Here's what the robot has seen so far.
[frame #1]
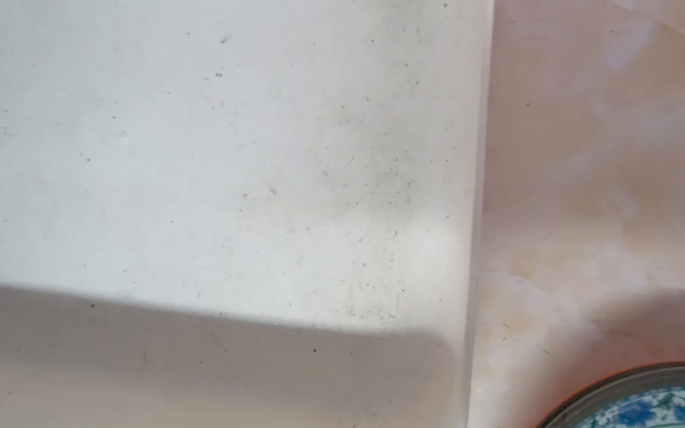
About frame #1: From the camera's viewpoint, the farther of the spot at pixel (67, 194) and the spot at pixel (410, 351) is the spot at pixel (67, 194).
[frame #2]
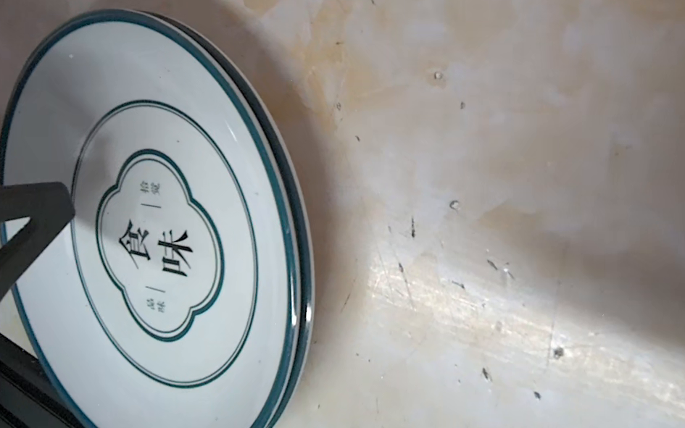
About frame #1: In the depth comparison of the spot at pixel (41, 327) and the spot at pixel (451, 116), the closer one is the spot at pixel (451, 116).
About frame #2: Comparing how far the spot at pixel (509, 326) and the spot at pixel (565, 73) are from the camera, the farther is the spot at pixel (509, 326).
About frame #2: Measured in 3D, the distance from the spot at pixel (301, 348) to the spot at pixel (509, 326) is 7 centimetres.
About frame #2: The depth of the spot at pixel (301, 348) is 18 centimetres.
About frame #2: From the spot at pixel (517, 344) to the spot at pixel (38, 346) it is 23 centimetres.
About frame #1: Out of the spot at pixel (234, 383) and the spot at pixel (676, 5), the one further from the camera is the spot at pixel (234, 383).
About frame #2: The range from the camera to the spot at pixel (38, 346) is 26 centimetres.
